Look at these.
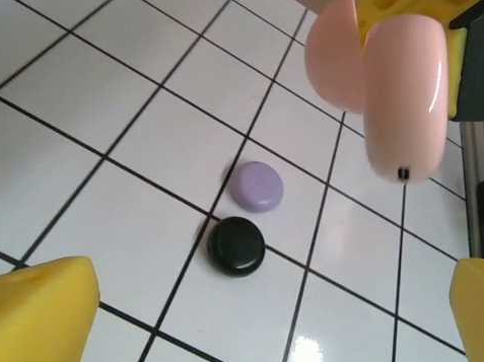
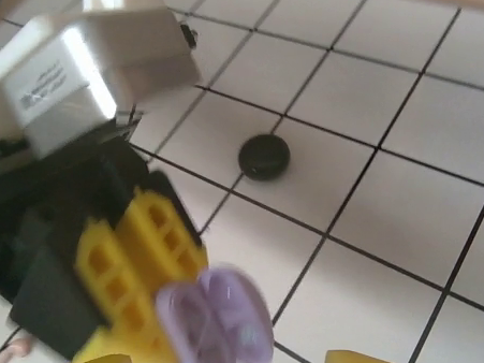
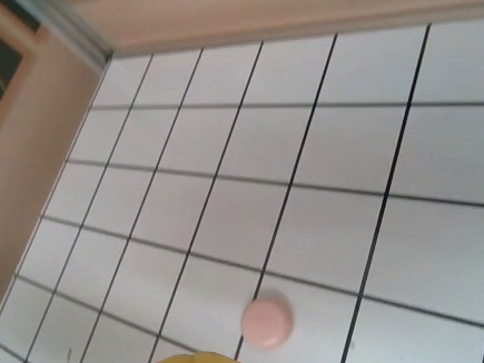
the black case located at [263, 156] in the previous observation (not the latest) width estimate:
1.9 inches
